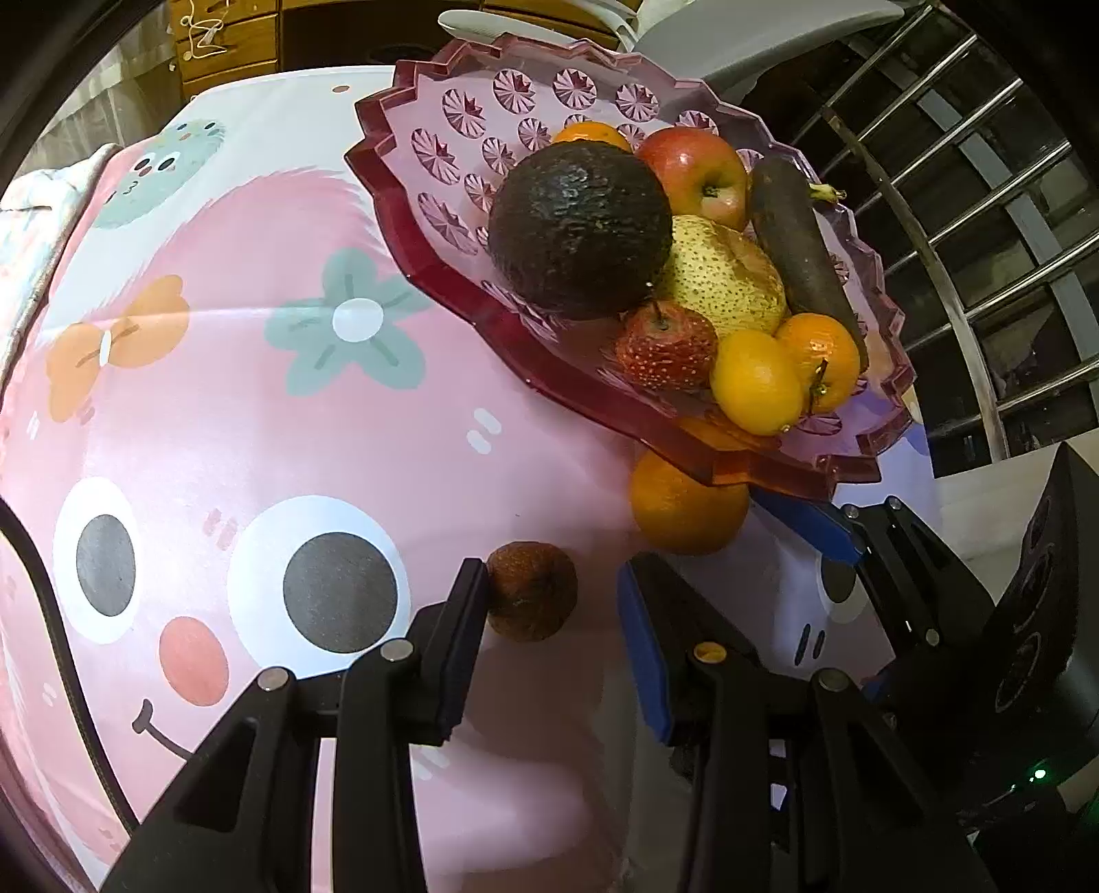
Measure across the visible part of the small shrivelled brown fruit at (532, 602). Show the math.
Real span ≈ 3.2 cm
Edge pixels: (531, 541), (534, 642)
Span in the image = √((534 − 531)² + (642 − 541)²) = 101 px
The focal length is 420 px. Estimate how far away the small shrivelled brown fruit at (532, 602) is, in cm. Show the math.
Depth = focal length × real span ÷ span in the image = 420 × 3.2 ÷ 101 = 13.3 cm
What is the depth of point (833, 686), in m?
0.060
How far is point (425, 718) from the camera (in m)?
0.065
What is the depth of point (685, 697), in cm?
7.0
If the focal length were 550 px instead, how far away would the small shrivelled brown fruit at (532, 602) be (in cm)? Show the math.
Depth = focal length × real span ÷ span in the image = 550 × 3.2 ÷ 101 = 17.4 cm
